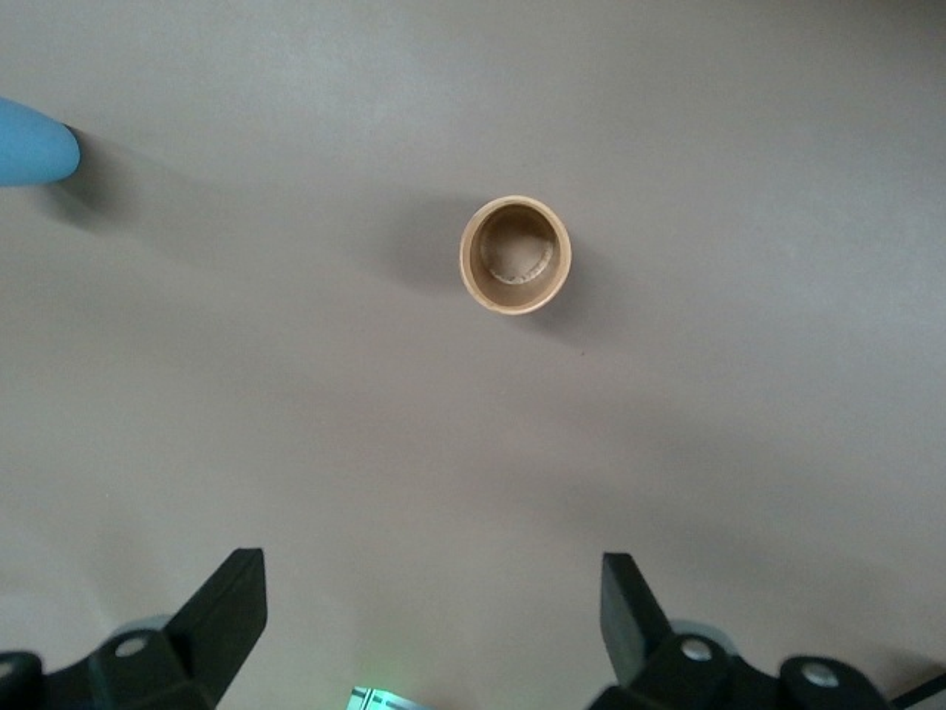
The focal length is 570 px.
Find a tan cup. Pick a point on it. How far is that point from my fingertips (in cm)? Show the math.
Where the fingertips would meet: pixel (439, 565), depth ≈ 16.4 cm
Tan cup: pixel (513, 244), depth ≈ 51.8 cm
Forward = object depth − fingertip depth = 51.8 − 16.4 = 35.4 cm
Right of the fingertips ≈ 4.4 cm
Down from the fingertips ≈ -16.1 cm
Distance = √(forward² + right² + down²) = √(35.4² + 4.4² + (-16.1)²) = 39.1 cm
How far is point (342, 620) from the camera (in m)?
0.647
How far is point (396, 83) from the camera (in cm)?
50.3
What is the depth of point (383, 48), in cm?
49.7
